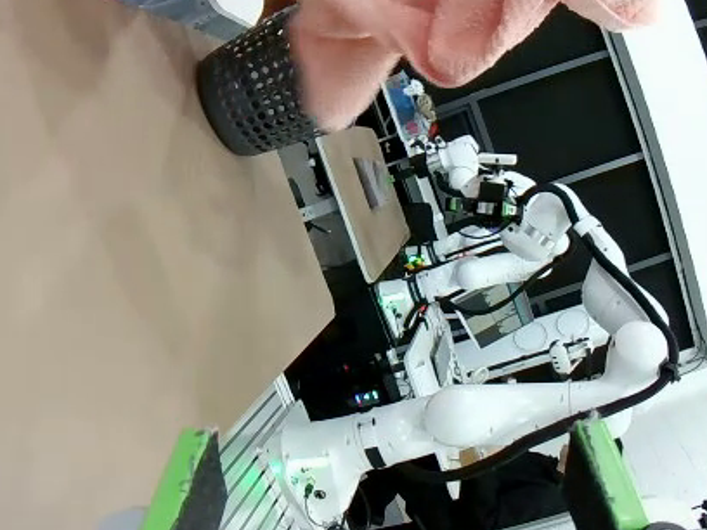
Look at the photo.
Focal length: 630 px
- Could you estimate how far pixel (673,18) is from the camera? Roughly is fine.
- It's about 370 cm away.
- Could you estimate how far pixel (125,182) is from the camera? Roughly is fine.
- It's about 69 cm away.
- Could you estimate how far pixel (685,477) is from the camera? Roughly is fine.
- It's about 316 cm away.
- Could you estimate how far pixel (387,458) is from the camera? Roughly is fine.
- It's about 109 cm away.
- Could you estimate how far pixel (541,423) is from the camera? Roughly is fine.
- It's about 102 cm away.
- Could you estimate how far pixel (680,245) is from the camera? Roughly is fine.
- It's about 411 cm away.
